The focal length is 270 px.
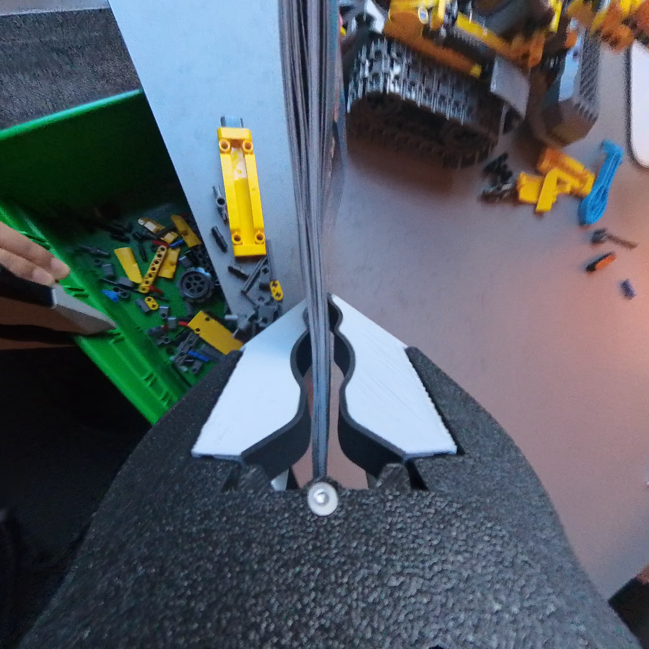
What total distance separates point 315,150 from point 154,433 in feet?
0.298

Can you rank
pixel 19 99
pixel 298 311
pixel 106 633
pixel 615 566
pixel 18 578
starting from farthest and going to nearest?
pixel 19 99 → pixel 615 566 → pixel 18 578 → pixel 298 311 → pixel 106 633

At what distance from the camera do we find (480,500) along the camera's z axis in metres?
0.055

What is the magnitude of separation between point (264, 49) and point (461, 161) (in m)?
0.182

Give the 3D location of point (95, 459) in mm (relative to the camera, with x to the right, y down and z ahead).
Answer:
(-239, 141, 284)

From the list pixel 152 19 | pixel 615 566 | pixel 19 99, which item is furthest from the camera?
pixel 19 99

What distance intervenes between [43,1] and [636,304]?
1.385 metres

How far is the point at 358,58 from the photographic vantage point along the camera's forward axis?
19.0 centimetres

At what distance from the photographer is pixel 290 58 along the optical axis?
0.071m

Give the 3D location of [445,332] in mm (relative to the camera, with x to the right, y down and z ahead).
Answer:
(116, 8, 261)

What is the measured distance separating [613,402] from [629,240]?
0.196 metres

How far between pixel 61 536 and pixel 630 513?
2.133 ft

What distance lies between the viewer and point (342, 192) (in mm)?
222

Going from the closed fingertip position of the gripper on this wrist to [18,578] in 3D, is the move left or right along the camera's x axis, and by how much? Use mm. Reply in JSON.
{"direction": "left", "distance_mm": 267}

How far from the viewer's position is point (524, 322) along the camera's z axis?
28.7 centimetres

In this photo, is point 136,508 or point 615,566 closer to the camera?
point 136,508

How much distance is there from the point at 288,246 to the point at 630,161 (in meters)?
0.418

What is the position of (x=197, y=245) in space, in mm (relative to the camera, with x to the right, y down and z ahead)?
(-137, -85, 293)

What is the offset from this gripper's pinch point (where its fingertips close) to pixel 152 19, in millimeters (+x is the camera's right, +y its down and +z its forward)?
(-115, -190, 29)

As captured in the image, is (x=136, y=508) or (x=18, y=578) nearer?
(x=136, y=508)

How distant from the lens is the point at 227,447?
0.211 feet

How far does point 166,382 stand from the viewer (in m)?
0.264

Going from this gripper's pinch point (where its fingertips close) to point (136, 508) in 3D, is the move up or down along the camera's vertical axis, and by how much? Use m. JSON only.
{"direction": "down", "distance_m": 0.050}

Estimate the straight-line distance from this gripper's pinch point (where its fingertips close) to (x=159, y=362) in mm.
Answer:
220

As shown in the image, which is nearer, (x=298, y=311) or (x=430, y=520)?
(x=430, y=520)

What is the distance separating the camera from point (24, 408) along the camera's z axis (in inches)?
10.57

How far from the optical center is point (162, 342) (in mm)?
303
